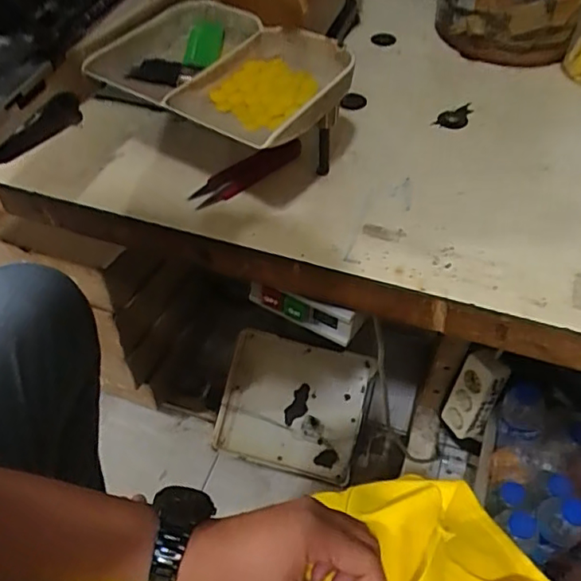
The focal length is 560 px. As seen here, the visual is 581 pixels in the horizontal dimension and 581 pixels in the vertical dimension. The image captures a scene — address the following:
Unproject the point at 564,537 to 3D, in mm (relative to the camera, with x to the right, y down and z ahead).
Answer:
(357, 322, 729)

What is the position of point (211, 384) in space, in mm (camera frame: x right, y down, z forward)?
(-166, 197, 1177)

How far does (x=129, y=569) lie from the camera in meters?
0.368

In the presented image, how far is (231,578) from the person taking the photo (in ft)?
1.190

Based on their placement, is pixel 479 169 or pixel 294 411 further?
pixel 294 411

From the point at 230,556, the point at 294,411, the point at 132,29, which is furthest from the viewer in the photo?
the point at 294,411

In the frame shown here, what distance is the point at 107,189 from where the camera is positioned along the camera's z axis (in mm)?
441

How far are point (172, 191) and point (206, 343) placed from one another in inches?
30.62

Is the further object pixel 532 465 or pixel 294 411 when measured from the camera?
pixel 294 411

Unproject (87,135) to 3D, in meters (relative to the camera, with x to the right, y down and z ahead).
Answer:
(-0.173, -0.132, 0.479)

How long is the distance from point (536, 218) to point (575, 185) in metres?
0.056

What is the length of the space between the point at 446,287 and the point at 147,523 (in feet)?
0.836

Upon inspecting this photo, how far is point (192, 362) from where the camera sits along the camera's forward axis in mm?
1196

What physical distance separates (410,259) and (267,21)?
0.653 ft

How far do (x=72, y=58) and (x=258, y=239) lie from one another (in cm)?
17.1

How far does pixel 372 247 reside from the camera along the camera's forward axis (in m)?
0.398

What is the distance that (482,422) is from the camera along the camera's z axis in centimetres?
87.7

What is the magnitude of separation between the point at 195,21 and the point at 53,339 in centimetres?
32.6

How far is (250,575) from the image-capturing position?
1.182 feet

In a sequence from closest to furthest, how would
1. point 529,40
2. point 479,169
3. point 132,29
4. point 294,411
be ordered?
point 132,29 < point 479,169 < point 529,40 < point 294,411

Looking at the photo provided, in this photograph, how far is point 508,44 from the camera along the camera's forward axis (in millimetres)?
515

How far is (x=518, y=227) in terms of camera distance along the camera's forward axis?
41.0cm

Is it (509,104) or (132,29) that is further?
(509,104)
